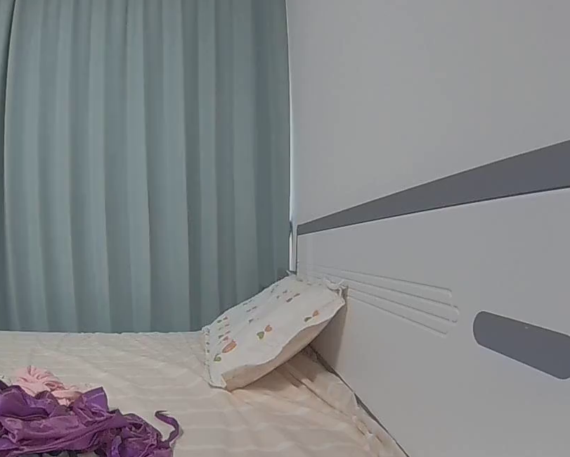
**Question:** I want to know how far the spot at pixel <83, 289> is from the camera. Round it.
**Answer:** Around 170 cm

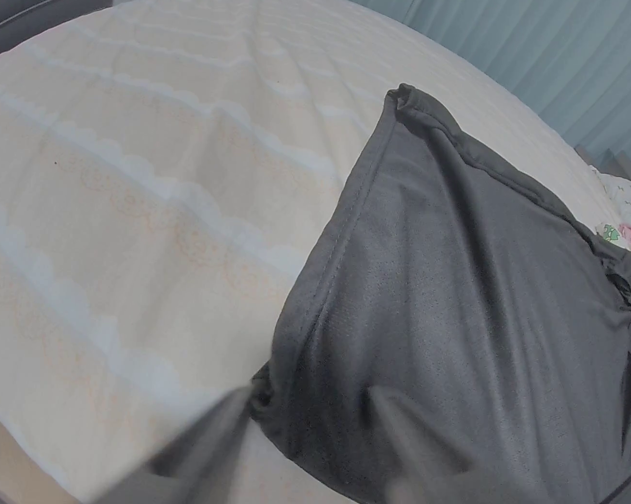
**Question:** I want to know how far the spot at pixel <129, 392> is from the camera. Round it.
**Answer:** Around 7 cm

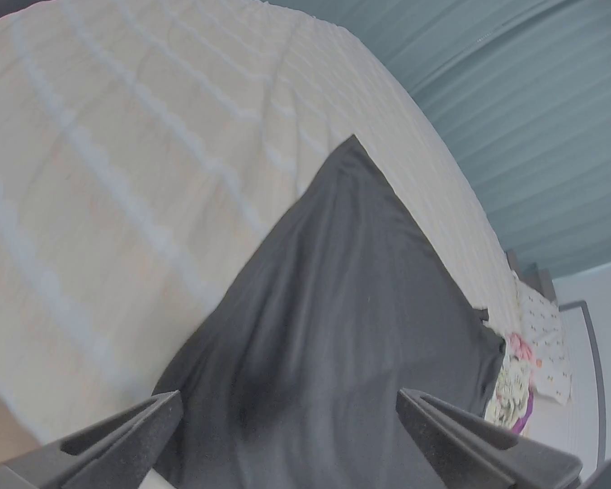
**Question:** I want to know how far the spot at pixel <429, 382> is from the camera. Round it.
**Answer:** Around 26 cm

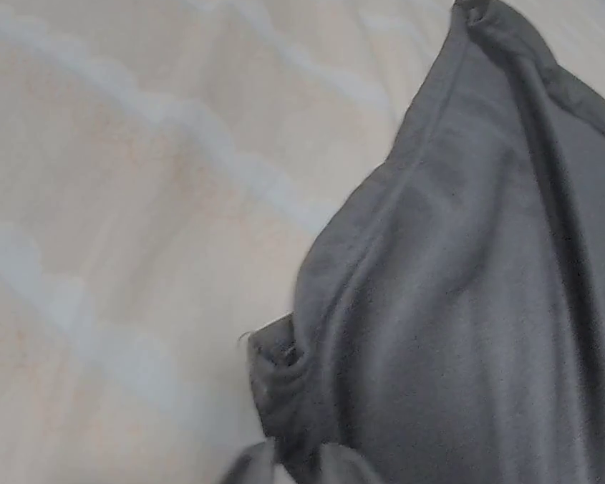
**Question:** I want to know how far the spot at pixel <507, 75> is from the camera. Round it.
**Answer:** Around 22 cm

